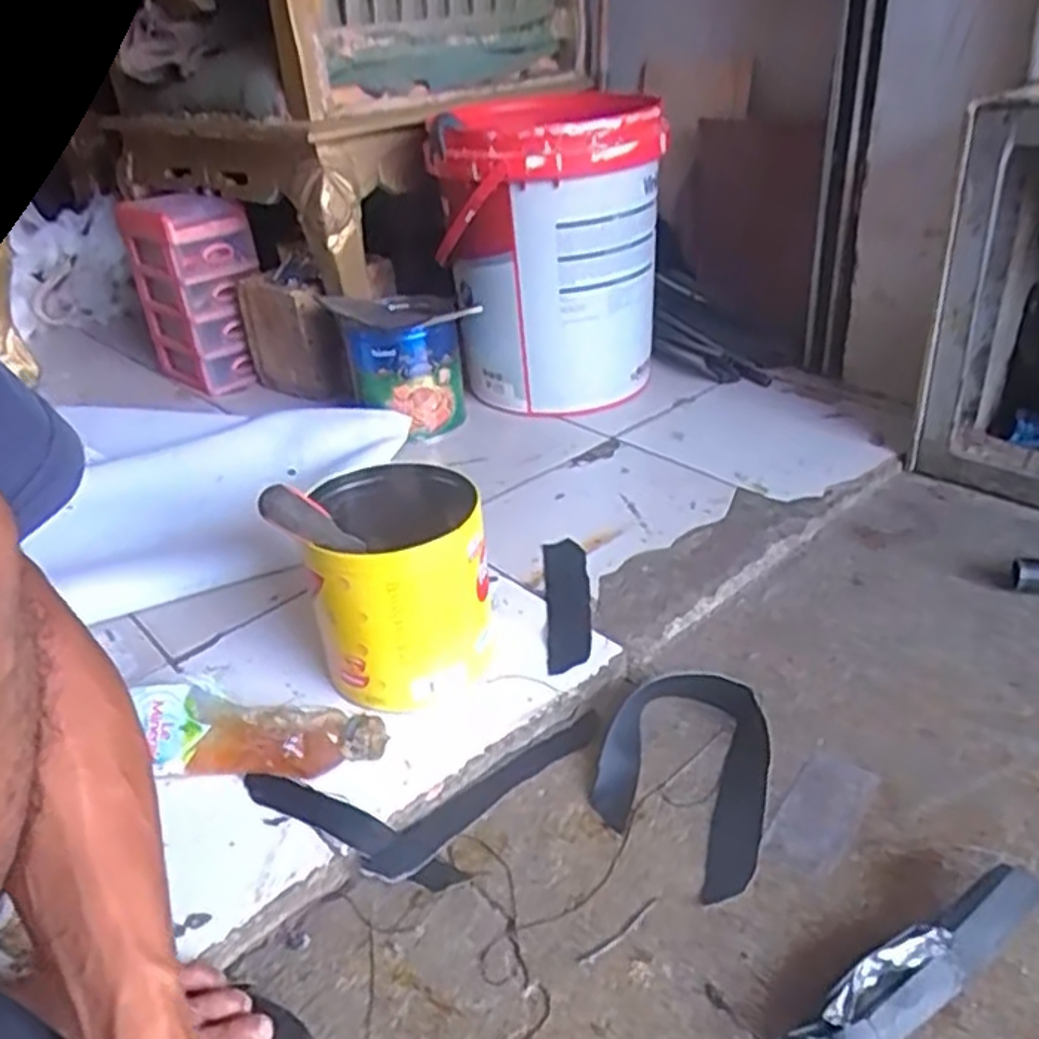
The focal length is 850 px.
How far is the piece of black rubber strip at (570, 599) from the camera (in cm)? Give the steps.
Edges: (564, 538), (570, 670)
Actual span ≈ 12.6 cm
Span in the image = sqrt((570 - 564)^2 + (670 - 538)^2) = 132 px
Distance from the camera = focal length * actual span / span in the image = 850 * 12.6 / 132 = 81.1 cm
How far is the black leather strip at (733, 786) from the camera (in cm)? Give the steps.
Edges: (703, 672), (703, 904)
Actual span ≈ 17.3 cm
Span in the image = 904 - 672 = 232 px
Distance from the camera = focal length * actual span / span in the image = 850 * 17.3 / 232 = 63.4 cm
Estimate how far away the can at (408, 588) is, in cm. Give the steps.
Edges: (397, 463), (397, 714)
Actual span ≈ 21.2 cm
Span in the image = 714 - 463 = 251 px
Distance from the camera = focal length * actual span / span in the image = 850 * 21.2 / 251 = 71.8 cm
